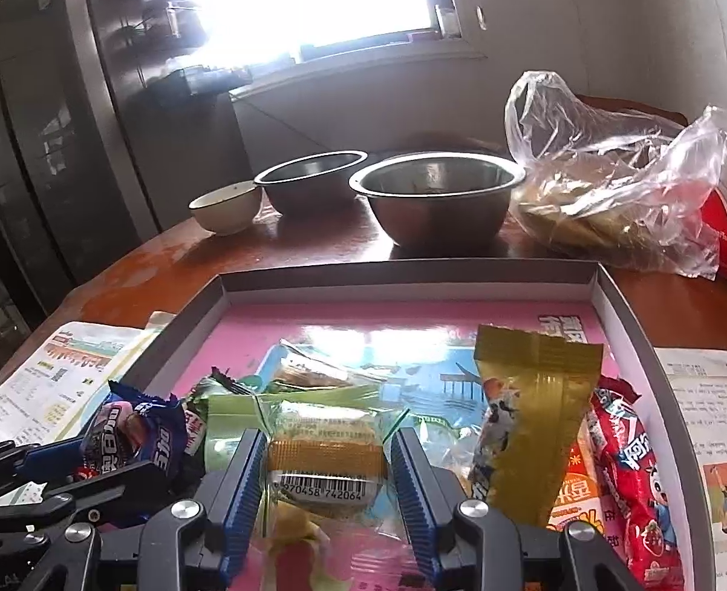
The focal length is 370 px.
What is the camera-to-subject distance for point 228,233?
20.30 inches

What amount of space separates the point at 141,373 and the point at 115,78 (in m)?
0.945

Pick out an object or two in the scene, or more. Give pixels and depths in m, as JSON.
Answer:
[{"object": "red sausage stick", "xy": [632, 481], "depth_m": 0.098}, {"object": "gold-topped sachet", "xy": [535, 403], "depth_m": 0.090}, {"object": "barcode label", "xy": [323, 487], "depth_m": 0.095}, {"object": "plastic bag", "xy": [619, 185], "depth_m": 0.225}]

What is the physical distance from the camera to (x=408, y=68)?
3.567 ft

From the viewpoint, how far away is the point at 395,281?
26.9 cm

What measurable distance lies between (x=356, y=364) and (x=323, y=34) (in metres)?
1.392

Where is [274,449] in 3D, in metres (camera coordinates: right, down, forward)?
(-0.027, 0.046, 0.103)

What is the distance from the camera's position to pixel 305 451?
100 millimetres

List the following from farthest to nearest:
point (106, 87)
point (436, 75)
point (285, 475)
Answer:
point (436, 75) > point (106, 87) > point (285, 475)

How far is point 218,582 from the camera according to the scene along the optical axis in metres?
0.053

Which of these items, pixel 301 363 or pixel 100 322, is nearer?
pixel 301 363

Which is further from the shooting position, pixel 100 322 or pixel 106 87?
pixel 106 87

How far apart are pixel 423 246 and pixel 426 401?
0.185 metres

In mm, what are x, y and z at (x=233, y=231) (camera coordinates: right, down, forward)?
(-186, -97, 513)

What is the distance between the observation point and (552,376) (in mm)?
94

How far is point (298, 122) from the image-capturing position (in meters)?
1.255

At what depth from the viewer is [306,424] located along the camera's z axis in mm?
109

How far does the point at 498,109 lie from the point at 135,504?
133.5cm
